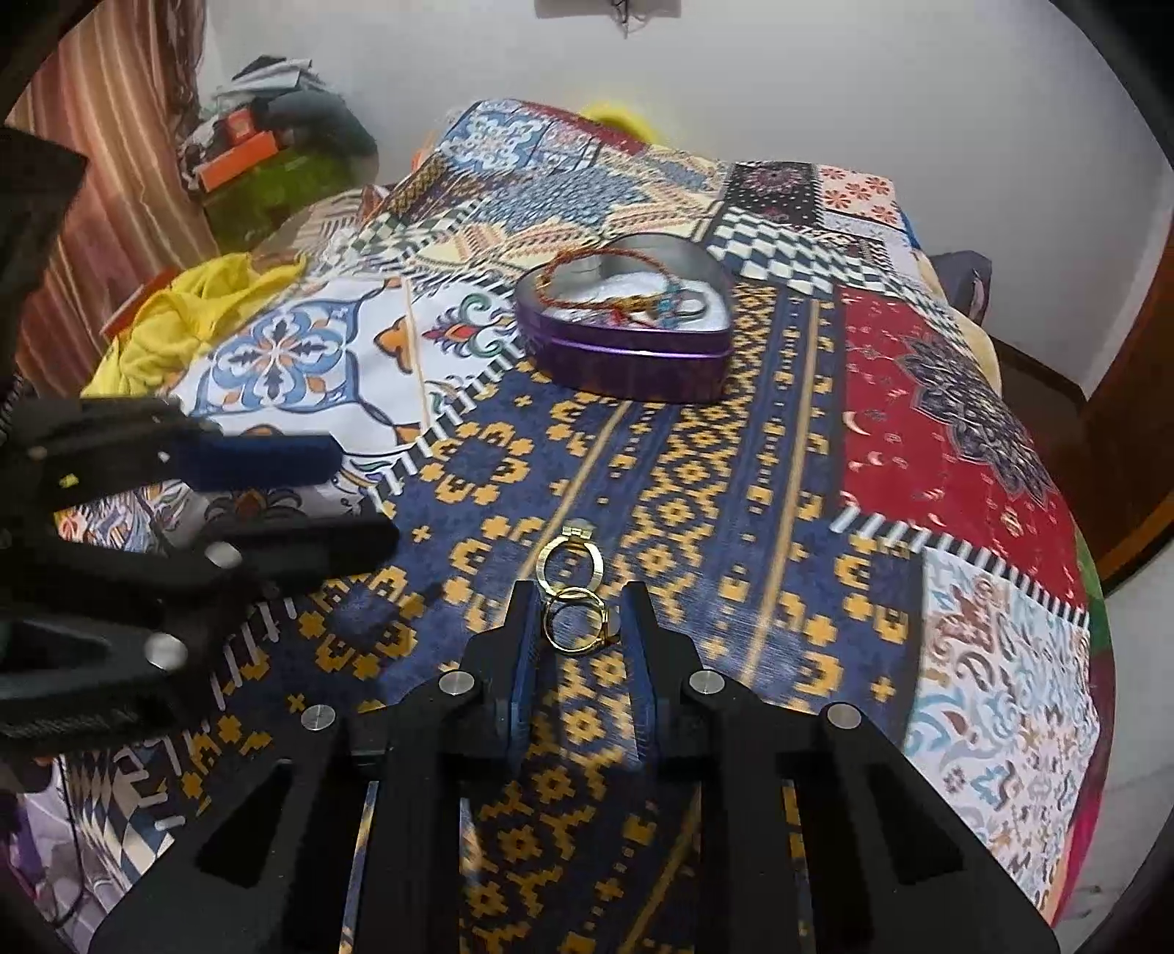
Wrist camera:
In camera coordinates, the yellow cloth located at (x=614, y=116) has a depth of 100.1 centimeters.
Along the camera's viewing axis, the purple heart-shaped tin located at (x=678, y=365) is 16.4 centimeters out.
